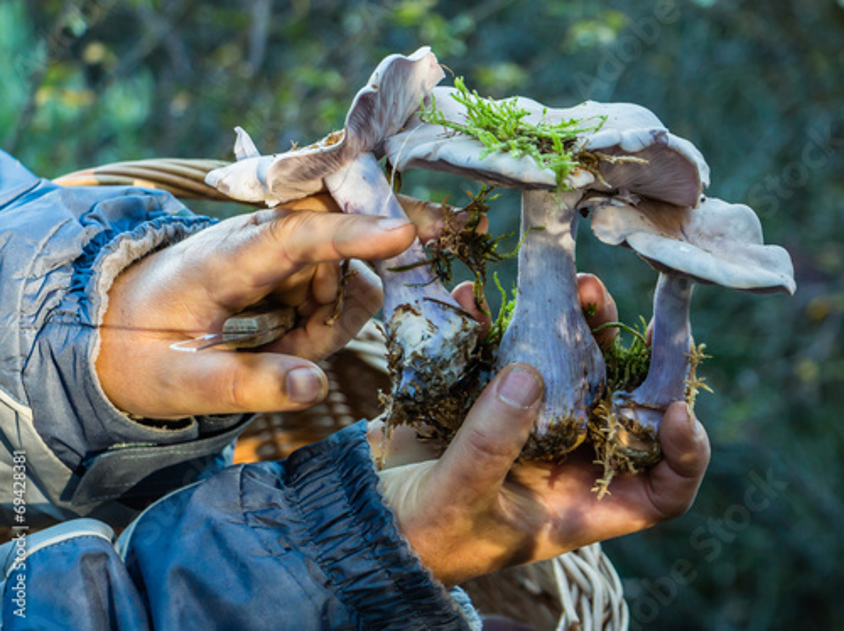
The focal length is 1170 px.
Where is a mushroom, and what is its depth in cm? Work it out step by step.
Pixel: (554, 230)
Endpoints: (547, 108), (564, 453)
Size in pixels = sqrt((564 - 547)**2 + (453 - 108)**2) = 345 px
Actual size ~ 12.5 cm
Depth = focal length * actual size / size in pixels = 1170 * 12.5 / 345 = 42.4 cm
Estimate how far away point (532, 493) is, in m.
0.451
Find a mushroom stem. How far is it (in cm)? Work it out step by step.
Pixel: (554, 323)
Endpoints: (544, 191), (561, 454)
Size in pixels = sqrt((561 - 544)**2 + (454 - 191)**2) = 264 px
Actual size ~ 9.7 cm
Depth = focal length * actual size / size in pixels = 1170 * 9.7 / 264 = 43.0 cm
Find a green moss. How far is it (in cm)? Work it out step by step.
Pixel: (513, 130)
Endpoints: (422, 107), (573, 149)
Size in pixels = sqrt((573 - 422)**2 + (149 - 107)**2) = 157 px
Actual size ~ 5.4 cm
Depth = focal length * actual size / size in pixels = 1170 * 5.4 / 157 = 40.2 cm
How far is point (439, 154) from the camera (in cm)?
39.3
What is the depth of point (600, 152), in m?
0.395
